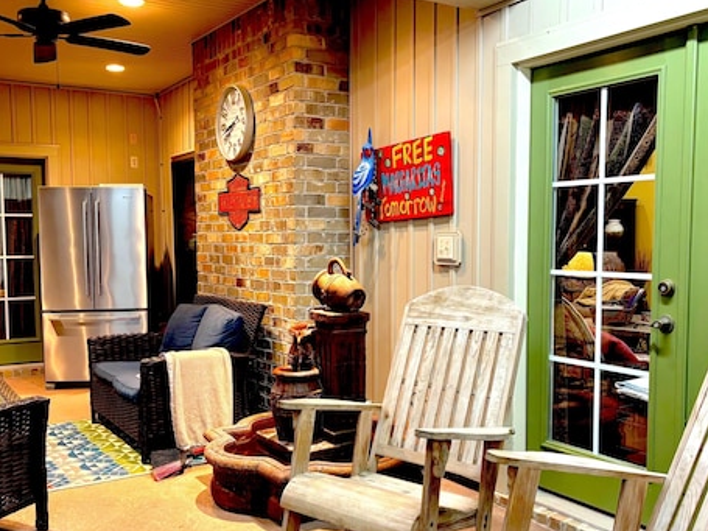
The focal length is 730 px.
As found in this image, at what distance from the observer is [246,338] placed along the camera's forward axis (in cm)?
436

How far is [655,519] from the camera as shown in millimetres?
1869

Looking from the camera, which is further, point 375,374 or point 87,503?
point 375,374

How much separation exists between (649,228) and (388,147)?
5.42 ft

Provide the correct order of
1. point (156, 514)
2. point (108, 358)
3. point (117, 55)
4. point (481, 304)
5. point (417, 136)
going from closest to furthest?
1. point (481, 304)
2. point (156, 514)
3. point (417, 136)
4. point (108, 358)
5. point (117, 55)

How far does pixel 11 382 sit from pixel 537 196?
5.12 meters

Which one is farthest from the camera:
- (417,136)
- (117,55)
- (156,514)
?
(117,55)

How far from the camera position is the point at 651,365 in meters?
2.76

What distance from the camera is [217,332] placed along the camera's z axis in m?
4.27

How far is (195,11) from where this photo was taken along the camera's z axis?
15.6 ft

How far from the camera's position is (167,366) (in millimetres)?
3906

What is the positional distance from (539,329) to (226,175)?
104 inches

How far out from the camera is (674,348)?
267 centimetres

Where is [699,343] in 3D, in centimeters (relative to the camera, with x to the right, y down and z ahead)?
(120, 27, 258)

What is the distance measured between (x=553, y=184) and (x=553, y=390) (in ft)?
2.90

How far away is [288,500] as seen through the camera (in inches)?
93.7

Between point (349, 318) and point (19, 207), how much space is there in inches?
195

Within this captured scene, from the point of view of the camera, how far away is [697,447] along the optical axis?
187 cm

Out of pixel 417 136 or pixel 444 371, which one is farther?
pixel 417 136

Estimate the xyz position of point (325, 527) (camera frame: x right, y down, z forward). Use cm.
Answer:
(-12, 109, 300)

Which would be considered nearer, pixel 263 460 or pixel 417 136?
pixel 263 460

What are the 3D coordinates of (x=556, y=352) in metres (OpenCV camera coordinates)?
(0.87, 0.38, 3.16)

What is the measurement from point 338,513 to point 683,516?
972 mm
